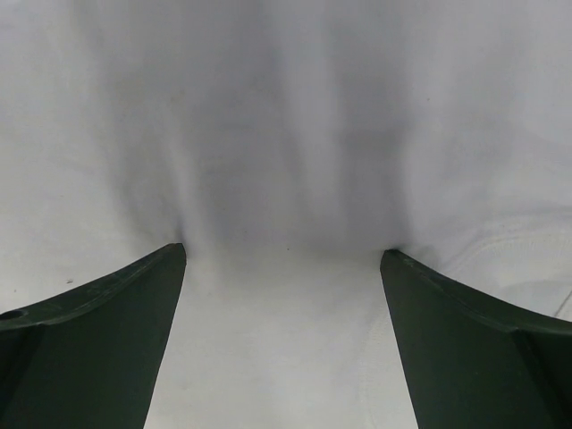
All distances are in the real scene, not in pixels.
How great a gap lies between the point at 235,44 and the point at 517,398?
4.87 inches

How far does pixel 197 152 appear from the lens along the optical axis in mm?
137

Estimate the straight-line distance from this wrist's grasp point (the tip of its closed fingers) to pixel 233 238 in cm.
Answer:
2.2

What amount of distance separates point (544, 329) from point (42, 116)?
0.168 m

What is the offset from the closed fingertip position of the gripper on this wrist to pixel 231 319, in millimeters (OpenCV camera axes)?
(-25, 34, 23)

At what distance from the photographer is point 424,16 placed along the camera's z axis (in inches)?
4.42

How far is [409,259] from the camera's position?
0.410 feet

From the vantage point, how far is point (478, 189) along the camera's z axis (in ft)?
0.448

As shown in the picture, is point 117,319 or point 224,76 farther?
point 224,76

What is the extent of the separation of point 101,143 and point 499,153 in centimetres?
15.3

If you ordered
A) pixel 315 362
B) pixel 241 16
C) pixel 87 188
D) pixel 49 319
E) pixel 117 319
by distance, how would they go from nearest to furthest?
pixel 49 319 → pixel 117 319 → pixel 241 16 → pixel 87 188 → pixel 315 362

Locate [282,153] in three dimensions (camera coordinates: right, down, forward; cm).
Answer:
(-0.2, -2.3, 13.5)

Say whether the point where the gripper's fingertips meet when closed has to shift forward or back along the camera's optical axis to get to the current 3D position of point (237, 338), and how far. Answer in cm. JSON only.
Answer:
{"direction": "forward", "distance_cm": 2.8}

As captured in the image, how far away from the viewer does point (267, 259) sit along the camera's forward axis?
0.156 m

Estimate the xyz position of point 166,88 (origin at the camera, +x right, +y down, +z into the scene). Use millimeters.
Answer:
(-44, -46, 127)

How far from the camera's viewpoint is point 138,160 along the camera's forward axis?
0.457 feet

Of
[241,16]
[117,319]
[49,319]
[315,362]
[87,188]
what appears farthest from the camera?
[315,362]

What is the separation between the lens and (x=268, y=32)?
117mm

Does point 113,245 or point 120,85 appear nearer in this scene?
point 120,85

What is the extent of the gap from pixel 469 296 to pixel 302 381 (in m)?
0.126

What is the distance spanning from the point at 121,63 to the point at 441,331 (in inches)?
5.32

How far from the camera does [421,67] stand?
11.9cm

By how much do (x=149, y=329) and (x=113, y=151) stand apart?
7.1 centimetres

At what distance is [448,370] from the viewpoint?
0.088m

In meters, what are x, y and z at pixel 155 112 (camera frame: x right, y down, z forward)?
(-0.049, -0.038, 0.131)

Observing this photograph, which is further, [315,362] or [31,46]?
[315,362]

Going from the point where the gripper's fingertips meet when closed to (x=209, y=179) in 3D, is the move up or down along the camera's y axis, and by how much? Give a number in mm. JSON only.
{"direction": "up", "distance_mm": 32}
